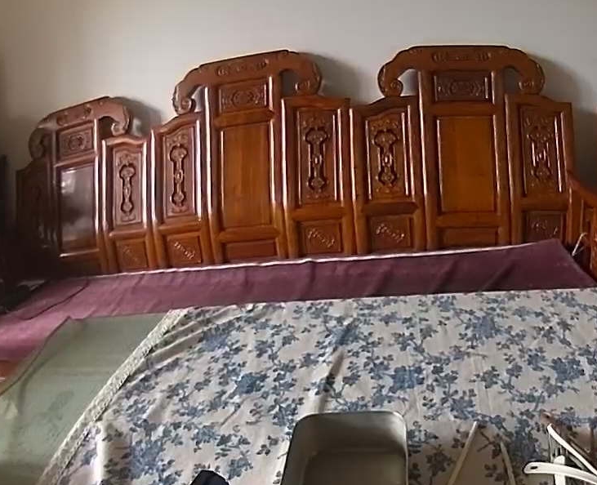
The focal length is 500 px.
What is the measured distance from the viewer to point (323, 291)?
1311 mm

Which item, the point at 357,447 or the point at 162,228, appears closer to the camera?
the point at 357,447

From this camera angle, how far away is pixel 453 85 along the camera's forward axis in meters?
1.49

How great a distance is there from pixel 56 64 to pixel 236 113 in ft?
2.87

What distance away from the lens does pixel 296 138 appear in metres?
1.62

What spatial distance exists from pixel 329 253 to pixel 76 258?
1002 millimetres

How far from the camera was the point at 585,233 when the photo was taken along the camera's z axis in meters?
1.27

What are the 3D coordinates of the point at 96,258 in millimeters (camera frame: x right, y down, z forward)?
(-777, 31, 1816)

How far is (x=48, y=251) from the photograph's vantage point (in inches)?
74.00

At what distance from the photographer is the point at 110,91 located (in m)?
1.79

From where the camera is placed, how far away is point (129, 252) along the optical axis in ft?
5.85

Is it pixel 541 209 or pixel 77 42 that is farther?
pixel 77 42

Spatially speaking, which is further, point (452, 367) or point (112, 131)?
point (112, 131)

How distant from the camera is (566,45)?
140.3cm

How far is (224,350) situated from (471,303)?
44.9 centimetres

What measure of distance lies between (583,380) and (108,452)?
0.65 m

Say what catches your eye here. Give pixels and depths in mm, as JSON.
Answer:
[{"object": "bench", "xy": [409, 271], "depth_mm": 1366}]

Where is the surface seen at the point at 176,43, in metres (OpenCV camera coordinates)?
(-0.471, -0.718, 1.694)
